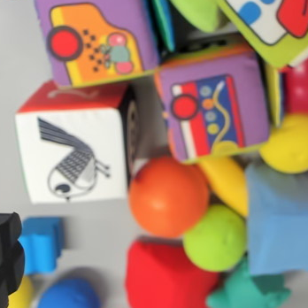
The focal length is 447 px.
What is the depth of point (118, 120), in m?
0.339
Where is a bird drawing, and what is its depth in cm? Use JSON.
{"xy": [73, 152], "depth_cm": 34.4}
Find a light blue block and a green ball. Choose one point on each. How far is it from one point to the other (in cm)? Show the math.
Light blue block: pixel (295, 219), depth ~ 36.5 cm
Green ball: pixel (215, 237), depth ~ 40.7 cm
Gap in the image plane ~ 6.9 cm
Depth gap = 40.7 - 36.5 = 4.2 cm
Straight-line distance = sqrt(gap in the image plane**2 + depth gap**2) = sqrt(6.9**2 + 4.2**2) = 8.1 cm
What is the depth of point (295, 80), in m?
0.352
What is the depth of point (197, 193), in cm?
39.1
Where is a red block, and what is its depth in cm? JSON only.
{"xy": [164, 280], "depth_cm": 42.5}
